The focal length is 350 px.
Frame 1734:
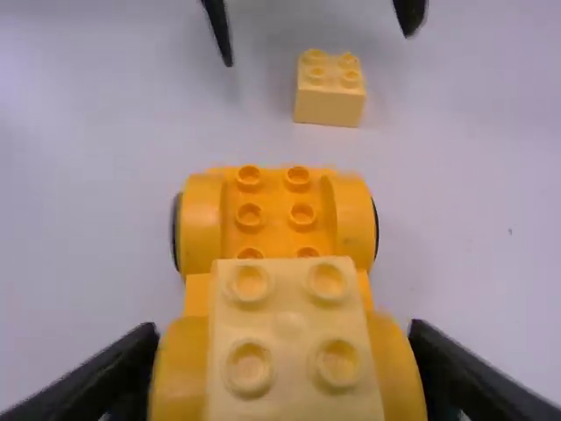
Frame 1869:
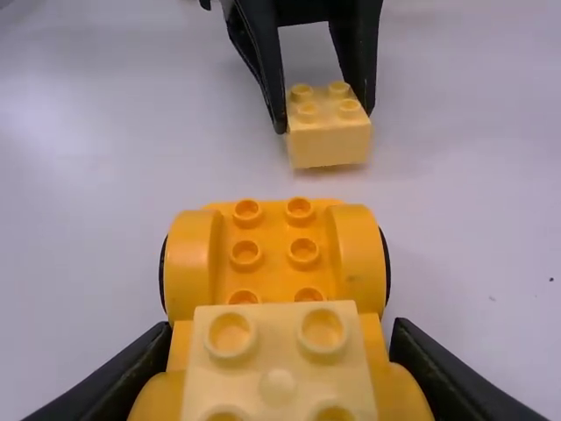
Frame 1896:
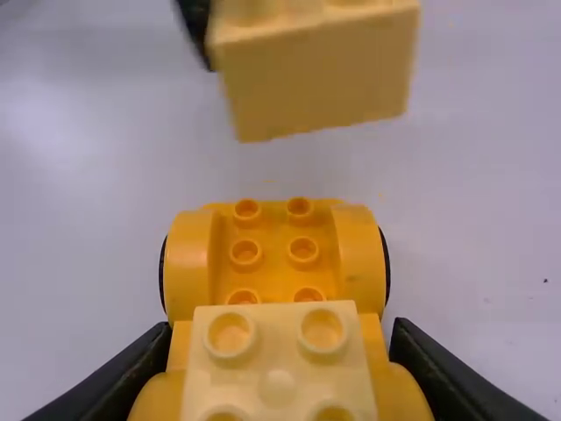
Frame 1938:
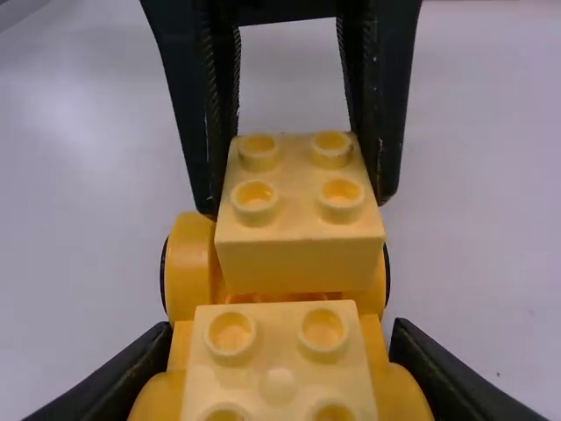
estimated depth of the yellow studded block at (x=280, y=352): 5.7 cm
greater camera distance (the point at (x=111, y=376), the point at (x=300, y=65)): the point at (x=300, y=65)
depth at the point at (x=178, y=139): 17.6 cm
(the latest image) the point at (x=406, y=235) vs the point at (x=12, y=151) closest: the point at (x=406, y=235)
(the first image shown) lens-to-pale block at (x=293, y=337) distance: 6.7 cm
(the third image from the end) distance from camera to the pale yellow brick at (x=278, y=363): 6.2 cm
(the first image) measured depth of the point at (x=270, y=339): 6.7 cm
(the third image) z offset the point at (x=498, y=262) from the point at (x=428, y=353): 4.7 cm
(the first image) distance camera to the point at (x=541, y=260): 13.3 cm
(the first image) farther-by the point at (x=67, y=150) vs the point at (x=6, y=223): 2.5 cm
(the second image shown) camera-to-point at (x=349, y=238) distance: 8.4 cm
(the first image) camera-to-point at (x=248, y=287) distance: 7.5 cm
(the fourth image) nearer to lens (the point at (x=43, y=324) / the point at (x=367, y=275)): the point at (x=367, y=275)
